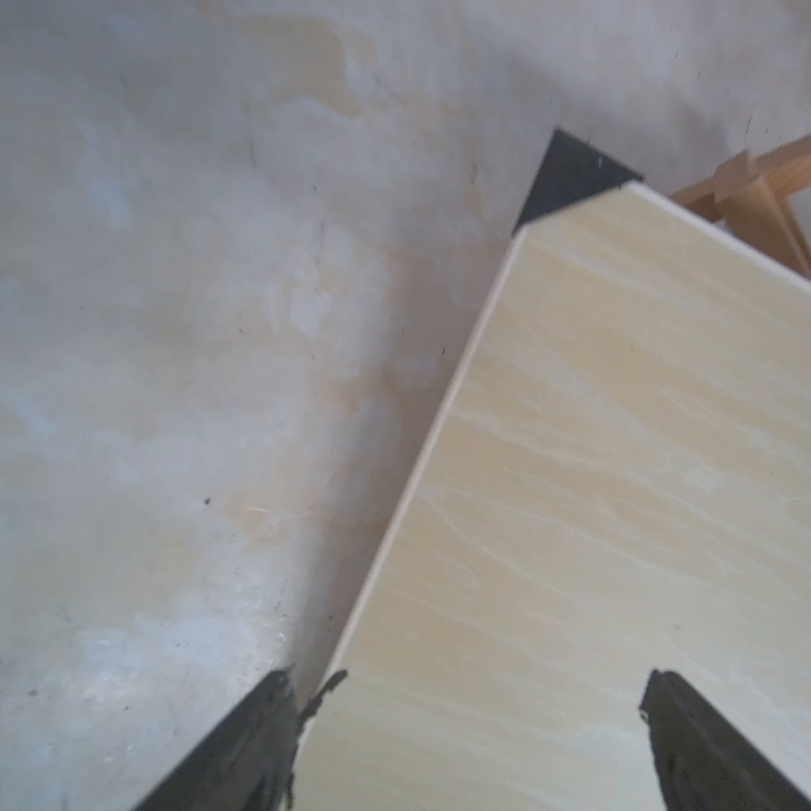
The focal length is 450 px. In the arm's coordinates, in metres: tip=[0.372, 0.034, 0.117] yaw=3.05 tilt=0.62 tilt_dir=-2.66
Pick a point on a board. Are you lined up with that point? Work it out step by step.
Board: at (717, 488)
Going straight down, the gripper lands at: (327, 527)
Offset right in the image ~ 0.127 m
Offset up in the image ~ 0.018 m
Image right, in the arm's axes = (cos(yaw), sin(yaw)) = (cos(3.05), sin(3.05)) = (-0.996, 0.091)
Image up, in the arm's axes = (-sin(yaw), cos(yaw)) = (-0.091, -0.996)
Move = offset right * image right + offset up * image up = 0.127 * (-0.996, 0.091) + 0.018 * (-0.091, -0.996) = (-0.128, -0.006) m
Target = tip + move = (0.372, 0.034) + (-0.128, -0.006) = (0.244, 0.028) m
Length of the move = sqrt((-0.128)**2 + (-0.006)**2) = 0.128 m
Lined up (within 0.02 m)? 0.128 >= 0.02, so no
